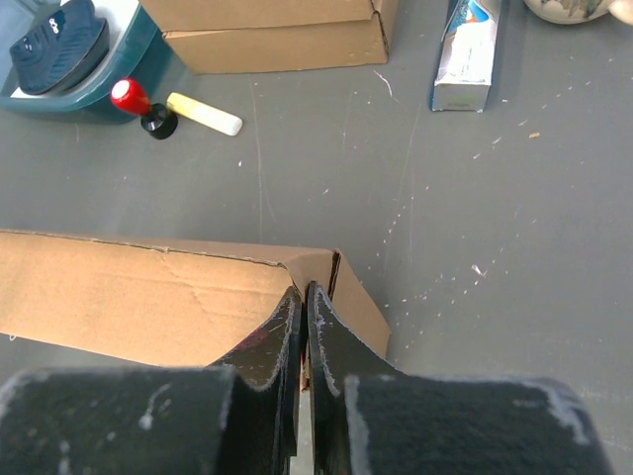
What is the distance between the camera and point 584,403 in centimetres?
27.4

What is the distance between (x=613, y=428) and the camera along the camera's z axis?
264 mm

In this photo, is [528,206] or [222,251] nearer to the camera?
[222,251]

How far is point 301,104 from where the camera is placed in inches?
17.14

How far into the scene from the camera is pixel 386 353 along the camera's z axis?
0.33 metres

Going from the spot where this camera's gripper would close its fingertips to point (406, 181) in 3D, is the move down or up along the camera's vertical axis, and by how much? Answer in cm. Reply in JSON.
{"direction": "up", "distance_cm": 7.6}

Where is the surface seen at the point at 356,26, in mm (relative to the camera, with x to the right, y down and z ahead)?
(39, -209, 374)

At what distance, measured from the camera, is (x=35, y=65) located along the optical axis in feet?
1.77

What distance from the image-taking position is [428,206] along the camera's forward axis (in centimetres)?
35.3

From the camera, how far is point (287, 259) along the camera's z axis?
0.473 ft

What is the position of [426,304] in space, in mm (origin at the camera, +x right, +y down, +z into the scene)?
(94, 54, 329)

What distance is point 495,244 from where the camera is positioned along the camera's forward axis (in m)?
0.33

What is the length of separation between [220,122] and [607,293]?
411mm

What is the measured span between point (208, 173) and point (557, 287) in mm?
366

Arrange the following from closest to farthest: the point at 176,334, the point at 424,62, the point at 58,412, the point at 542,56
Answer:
the point at 58,412
the point at 176,334
the point at 542,56
the point at 424,62

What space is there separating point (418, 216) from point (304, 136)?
156 mm

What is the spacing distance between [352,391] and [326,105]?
421mm

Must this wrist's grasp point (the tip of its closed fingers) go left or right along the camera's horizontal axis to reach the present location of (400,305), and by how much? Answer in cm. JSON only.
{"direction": "right", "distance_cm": 7.6}

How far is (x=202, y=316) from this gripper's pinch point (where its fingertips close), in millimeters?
58

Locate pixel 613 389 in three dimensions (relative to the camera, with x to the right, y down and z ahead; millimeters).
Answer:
(210, 105, 270)

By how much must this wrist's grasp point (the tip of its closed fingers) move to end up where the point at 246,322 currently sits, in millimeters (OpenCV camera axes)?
(-27, 15, 20)

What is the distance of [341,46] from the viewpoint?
402 millimetres

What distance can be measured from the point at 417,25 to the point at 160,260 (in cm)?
37.8

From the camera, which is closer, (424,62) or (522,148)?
(522,148)

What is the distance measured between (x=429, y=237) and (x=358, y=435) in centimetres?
32.8

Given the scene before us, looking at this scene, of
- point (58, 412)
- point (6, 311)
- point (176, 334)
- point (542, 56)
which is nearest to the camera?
point (58, 412)
